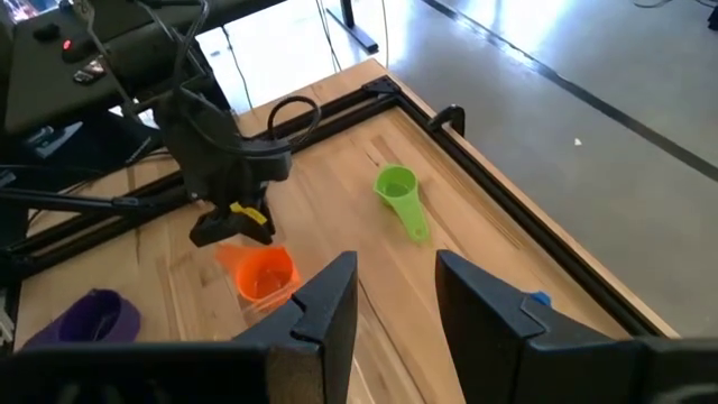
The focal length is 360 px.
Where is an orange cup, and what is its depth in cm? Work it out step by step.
Pixel: (260, 267)
Edge pixels: (230, 274), (298, 278)
Size in the image = √((298 - 230)² + (278 - 274)²) = 68 px
Real size ≈ 9.3 cm
Distance from the camera = focal length × real size / size in the image = 360 × 9.3 / 68 = 49.2 cm
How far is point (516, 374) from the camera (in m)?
0.06
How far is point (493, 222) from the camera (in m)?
0.54
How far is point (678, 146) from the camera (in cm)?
162.1
